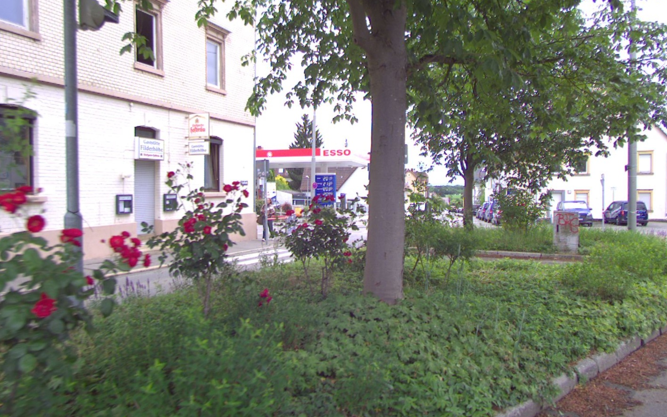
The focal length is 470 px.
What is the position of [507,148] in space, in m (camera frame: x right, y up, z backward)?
(4.93, 1.66, -13.67)

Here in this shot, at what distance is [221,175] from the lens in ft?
54.5

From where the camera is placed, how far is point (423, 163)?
774cm

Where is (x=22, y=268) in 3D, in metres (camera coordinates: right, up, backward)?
(-6.74, -1.25, -9.72)

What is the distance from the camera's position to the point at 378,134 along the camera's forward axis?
4303mm

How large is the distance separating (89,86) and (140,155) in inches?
89.0

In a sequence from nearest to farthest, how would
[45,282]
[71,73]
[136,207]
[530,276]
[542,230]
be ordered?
[71,73] < [530,276] < [45,282] < [136,207] < [542,230]

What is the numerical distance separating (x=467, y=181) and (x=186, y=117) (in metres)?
9.26

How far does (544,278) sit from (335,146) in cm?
3116

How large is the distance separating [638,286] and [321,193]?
4025 mm

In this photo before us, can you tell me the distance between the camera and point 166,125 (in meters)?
13.8

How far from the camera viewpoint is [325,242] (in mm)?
5842

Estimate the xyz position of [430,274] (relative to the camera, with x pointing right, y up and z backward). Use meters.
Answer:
(1.57, -1.03, -7.78)

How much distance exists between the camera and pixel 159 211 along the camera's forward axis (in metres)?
13.8

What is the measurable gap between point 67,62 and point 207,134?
1179 cm

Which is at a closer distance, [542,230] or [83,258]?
[83,258]

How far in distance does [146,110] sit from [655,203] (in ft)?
137

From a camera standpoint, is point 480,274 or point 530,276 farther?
point 480,274

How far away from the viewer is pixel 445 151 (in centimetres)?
1584

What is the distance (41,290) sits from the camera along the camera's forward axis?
820 cm

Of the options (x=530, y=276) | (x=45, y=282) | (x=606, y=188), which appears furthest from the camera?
(x=606, y=188)

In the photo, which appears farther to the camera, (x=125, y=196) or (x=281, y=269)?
(x=125, y=196)

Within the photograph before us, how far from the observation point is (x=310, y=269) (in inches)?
275
